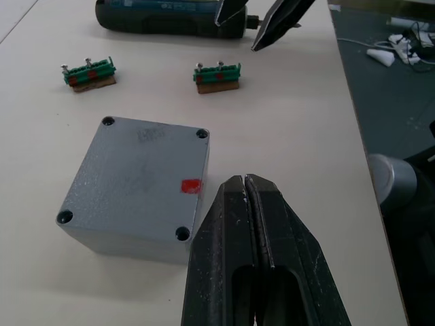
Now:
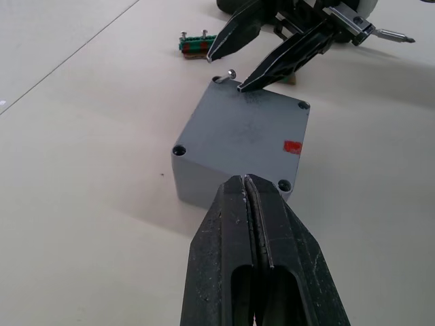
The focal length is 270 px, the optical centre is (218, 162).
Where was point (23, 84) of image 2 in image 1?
out of view
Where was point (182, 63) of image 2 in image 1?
[73, 98]
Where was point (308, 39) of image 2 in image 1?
moved
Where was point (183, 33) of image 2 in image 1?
[64, 67]
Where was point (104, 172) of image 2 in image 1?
[2, 250]
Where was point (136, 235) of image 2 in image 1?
[55, 311]
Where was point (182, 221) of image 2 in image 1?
[104, 278]
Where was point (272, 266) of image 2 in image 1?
on the gripper
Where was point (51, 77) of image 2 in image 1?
out of view
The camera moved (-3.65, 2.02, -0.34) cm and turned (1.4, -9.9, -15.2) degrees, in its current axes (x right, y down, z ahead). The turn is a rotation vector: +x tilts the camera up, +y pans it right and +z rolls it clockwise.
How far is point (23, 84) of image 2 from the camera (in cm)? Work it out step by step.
Same point in image 1: out of view, so can't triangulate
Depth ≈ 25.2 cm
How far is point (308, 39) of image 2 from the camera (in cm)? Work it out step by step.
Same point in image 1: it moved, so can't triangulate
Depth ≈ 18.1 cm
